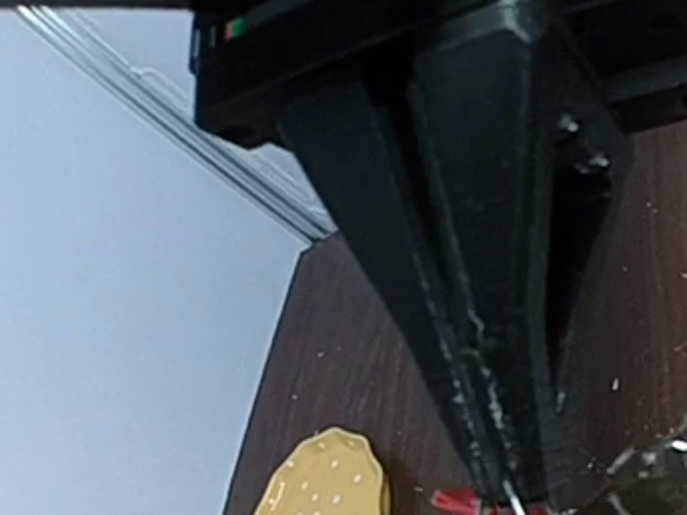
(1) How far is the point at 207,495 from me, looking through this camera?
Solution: Roughly 77.5 cm from the viewpoint.
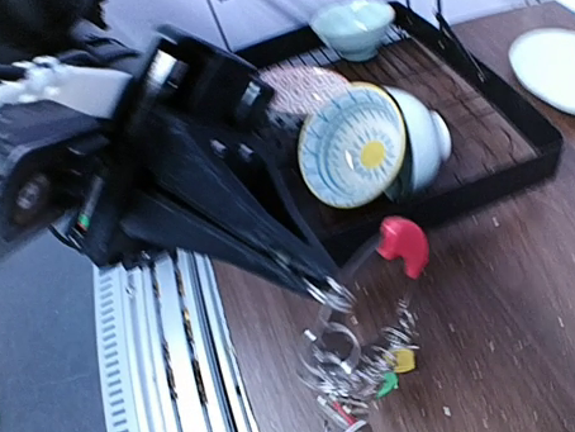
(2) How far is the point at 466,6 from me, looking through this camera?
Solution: Roughly 67.9 cm from the viewpoint.
